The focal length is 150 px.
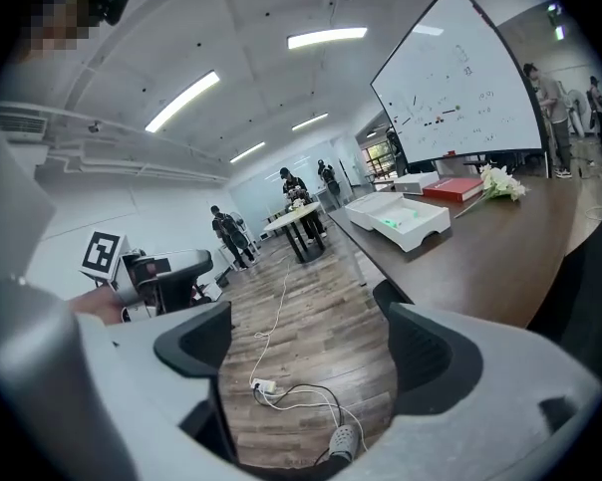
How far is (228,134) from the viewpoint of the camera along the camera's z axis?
388.1 cm

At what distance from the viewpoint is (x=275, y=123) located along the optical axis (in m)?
4.327

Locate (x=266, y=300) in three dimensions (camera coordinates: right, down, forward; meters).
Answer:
(-0.453, 0.791, 1.903)

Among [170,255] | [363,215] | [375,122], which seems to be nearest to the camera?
[170,255]

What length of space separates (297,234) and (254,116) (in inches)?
155.44

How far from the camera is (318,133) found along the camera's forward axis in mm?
4749

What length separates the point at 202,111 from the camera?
241.6 cm

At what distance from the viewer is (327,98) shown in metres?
3.847

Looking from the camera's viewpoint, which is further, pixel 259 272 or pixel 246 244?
pixel 246 244

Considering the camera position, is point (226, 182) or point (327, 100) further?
point (226, 182)

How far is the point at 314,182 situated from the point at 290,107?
2706 millimetres

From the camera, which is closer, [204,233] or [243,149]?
[204,233]

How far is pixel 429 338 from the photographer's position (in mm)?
41

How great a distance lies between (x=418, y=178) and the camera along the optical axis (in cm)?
62.0

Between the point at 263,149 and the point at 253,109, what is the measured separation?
1.685m

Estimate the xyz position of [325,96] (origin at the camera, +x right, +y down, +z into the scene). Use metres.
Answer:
(0.798, -4.784, 3.733)

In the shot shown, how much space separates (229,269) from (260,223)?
2.222m

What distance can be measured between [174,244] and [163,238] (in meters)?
0.262

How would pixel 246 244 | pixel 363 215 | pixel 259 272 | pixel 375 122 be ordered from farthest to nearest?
1. pixel 375 122
2. pixel 246 244
3. pixel 259 272
4. pixel 363 215

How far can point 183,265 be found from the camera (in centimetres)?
17.0

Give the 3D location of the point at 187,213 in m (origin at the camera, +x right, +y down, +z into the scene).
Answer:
(-2.852, -0.647, 3.250)

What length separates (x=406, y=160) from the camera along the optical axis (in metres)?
1.185

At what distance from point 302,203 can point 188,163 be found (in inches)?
152.26
